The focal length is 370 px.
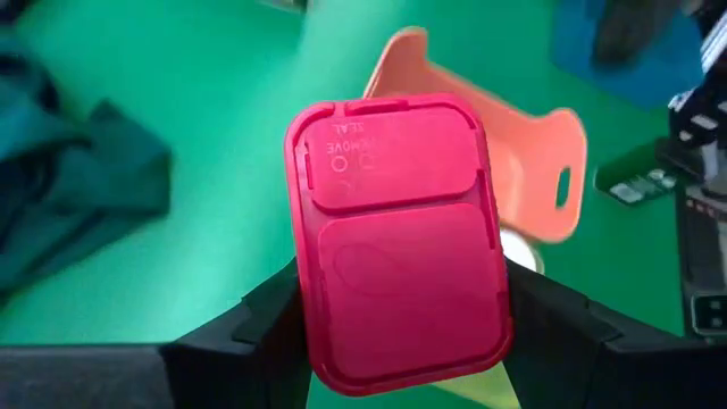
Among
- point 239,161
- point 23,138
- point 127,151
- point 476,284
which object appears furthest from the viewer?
point 239,161

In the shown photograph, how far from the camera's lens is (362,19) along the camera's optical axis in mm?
430

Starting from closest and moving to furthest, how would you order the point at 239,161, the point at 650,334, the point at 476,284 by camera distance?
the point at 650,334
the point at 476,284
the point at 239,161

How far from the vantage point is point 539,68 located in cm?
48.8

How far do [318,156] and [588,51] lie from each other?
521mm

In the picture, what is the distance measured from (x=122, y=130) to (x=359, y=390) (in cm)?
31.6

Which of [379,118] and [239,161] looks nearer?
[379,118]

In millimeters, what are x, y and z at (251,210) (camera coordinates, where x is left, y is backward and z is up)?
(101, -320, -2)

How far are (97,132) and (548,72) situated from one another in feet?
1.69

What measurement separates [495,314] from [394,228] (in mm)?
30

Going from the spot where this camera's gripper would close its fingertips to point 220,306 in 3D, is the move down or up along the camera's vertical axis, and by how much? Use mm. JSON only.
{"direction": "down", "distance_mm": 58}

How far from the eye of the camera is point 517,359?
0.08 m

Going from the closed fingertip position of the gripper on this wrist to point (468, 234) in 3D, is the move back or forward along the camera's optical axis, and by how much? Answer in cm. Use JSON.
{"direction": "back", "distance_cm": 2.7}

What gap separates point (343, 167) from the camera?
0.08m

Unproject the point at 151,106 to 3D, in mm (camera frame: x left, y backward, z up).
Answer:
(192, -326, 91)

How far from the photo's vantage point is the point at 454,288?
81 millimetres

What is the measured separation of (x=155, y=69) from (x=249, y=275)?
0.21 meters

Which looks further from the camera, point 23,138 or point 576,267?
point 576,267

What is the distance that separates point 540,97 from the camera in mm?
470

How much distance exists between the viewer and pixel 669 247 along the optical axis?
444mm

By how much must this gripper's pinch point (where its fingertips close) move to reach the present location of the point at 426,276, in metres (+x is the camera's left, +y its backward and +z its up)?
(-0.003, 0.029, 0.004)

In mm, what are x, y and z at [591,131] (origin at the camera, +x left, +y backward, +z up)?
(-292, -475, 100)

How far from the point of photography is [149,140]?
0.30 metres

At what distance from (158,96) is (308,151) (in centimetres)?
31.7

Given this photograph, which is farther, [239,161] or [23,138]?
[239,161]

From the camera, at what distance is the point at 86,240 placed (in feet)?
0.89

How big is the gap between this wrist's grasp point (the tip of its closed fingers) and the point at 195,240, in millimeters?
242
